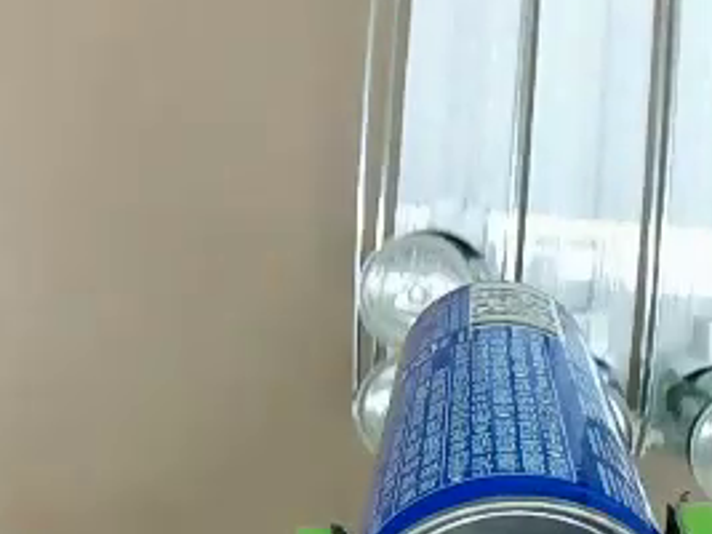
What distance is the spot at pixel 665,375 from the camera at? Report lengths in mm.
513 mm
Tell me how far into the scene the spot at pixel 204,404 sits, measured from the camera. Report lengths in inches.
22.9 in
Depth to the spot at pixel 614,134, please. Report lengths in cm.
52.0 cm
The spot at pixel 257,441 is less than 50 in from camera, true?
yes
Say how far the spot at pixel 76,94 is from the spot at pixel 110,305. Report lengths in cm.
13.5 cm
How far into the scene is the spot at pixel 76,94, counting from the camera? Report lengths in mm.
593 mm
